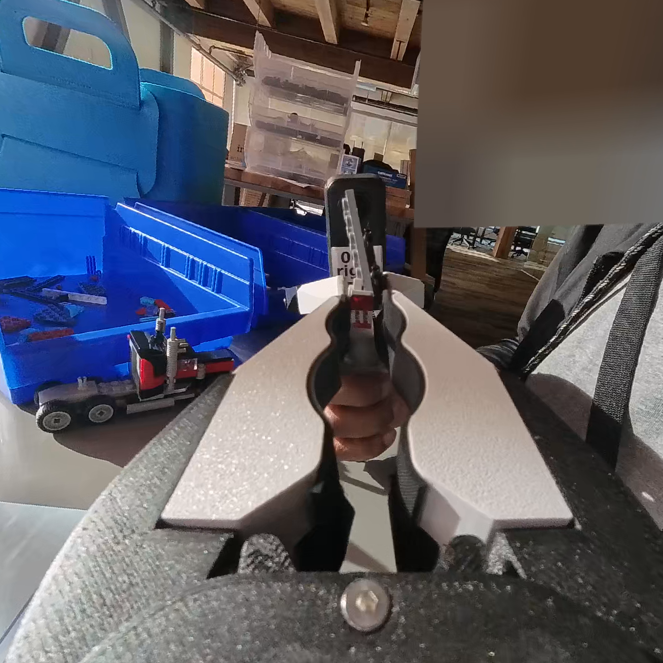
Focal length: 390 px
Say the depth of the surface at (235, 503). approximately 7 cm
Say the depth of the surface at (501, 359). approximately 34 cm
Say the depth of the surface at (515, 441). approximately 7 cm
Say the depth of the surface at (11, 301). approximately 45 cm
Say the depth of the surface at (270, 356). approximately 10 cm
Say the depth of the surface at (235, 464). approximately 7 cm
